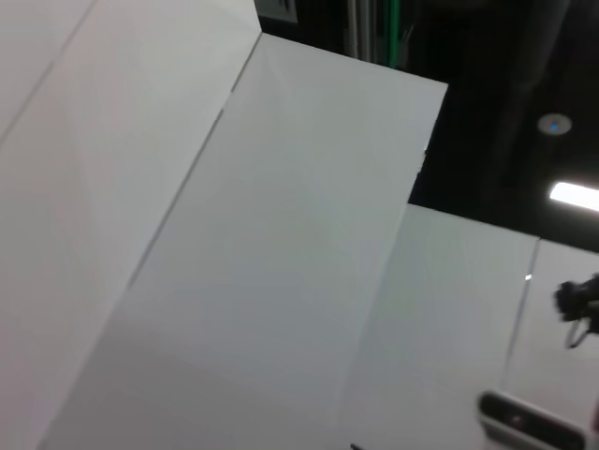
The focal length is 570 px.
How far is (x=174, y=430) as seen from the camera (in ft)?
2.82

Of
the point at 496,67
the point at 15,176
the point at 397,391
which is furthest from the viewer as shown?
the point at 496,67

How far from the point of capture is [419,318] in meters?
1.25

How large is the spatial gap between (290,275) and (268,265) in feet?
0.14

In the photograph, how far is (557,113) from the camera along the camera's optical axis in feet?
12.27

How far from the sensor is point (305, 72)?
114.7 centimetres

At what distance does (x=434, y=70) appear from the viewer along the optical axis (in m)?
3.61

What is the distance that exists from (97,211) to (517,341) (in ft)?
2.94

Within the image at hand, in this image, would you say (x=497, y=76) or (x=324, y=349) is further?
(x=497, y=76)

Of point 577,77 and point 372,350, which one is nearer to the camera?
point 372,350

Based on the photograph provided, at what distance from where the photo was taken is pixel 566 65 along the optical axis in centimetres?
347.9

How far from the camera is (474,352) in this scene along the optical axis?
1208mm

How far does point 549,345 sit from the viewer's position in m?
1.23

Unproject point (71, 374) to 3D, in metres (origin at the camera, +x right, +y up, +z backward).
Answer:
(-0.334, -0.221, -0.868)

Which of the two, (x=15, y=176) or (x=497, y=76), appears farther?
(x=497, y=76)

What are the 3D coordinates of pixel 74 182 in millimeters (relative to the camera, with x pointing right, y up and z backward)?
(-294, 61, -772)

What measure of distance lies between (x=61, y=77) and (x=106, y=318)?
0.40 meters

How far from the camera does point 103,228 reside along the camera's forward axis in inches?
33.73

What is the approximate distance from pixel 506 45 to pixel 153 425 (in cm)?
307.2

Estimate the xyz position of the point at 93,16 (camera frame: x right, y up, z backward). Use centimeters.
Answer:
(-25.3, 26.7, -72.6)

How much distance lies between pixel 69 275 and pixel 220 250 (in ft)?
0.86

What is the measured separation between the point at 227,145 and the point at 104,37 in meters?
0.36

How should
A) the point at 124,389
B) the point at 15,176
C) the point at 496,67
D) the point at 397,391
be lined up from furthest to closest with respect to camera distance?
the point at 496,67
the point at 397,391
the point at 124,389
the point at 15,176
